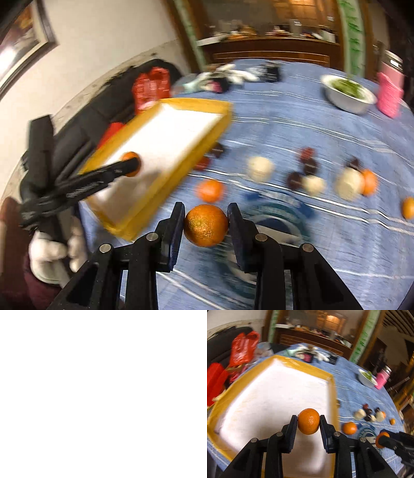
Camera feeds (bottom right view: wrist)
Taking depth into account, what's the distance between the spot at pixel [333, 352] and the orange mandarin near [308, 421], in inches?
50.1 inches
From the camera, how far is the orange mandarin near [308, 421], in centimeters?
10.7 centimeters
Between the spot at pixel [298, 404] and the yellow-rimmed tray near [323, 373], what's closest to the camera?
the spot at pixel [298, 404]
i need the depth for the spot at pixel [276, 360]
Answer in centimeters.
28.8 centimeters
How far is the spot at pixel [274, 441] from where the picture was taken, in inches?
2.6 inches
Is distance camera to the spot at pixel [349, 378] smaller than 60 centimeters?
yes
